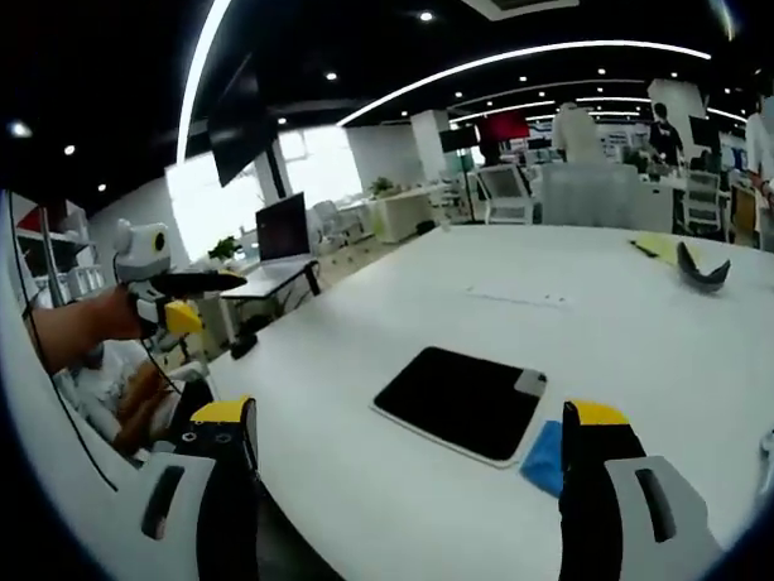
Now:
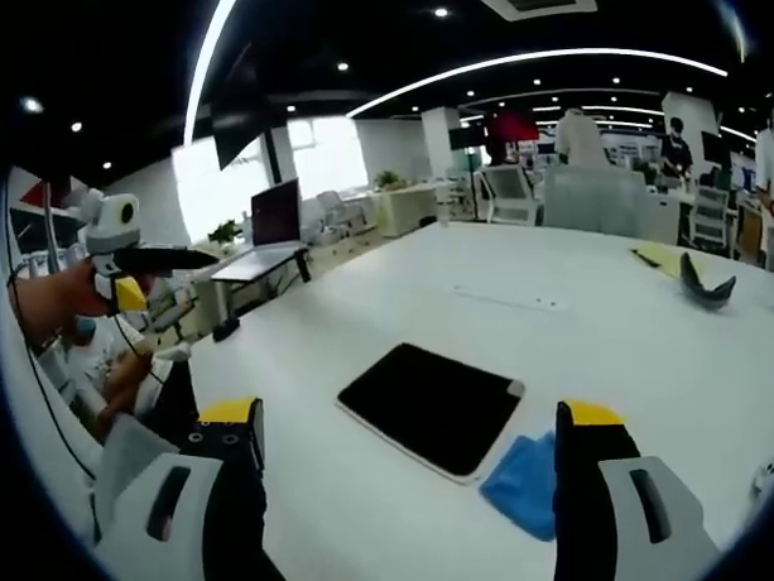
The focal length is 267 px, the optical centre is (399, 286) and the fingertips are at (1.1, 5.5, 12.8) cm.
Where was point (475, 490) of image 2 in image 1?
[516, 472]
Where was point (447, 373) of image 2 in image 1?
[476, 371]
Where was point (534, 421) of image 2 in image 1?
[557, 408]
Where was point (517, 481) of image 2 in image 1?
[551, 459]
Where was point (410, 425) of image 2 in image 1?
[447, 421]
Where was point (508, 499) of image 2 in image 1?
[546, 476]
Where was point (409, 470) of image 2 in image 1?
[450, 460]
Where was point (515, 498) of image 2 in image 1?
[552, 474]
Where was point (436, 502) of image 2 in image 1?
[481, 486]
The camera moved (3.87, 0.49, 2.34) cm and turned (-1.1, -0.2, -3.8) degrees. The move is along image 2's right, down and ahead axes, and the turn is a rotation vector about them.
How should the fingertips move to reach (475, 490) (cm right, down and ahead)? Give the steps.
In image 1: (516, 472)
Lens distortion: too large to triangulate
Depth by eye ~ 20.5 cm
Right of the camera ~ 7.8 cm
Down from the camera ~ 20.8 cm
Offset = (right, down, depth) - fingertips = (7.8, 20.8, 20.5) - (1.1, 5.5, 12.8) = (6.7, 15.3, 7.7) cm
Between the fingers? no
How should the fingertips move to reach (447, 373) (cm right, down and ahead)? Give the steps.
In image 1: (476, 371)
Lens distortion: too large to triangulate
Depth by eye ~ 37.2 cm
Right of the camera ~ 7.1 cm
Down from the camera ~ 12.6 cm
Offset = (right, down, depth) - fingertips = (7.1, 12.6, 37.2) - (1.1, 5.5, 12.8) = (6.0, 7.1, 24.4) cm
Between the fingers? no
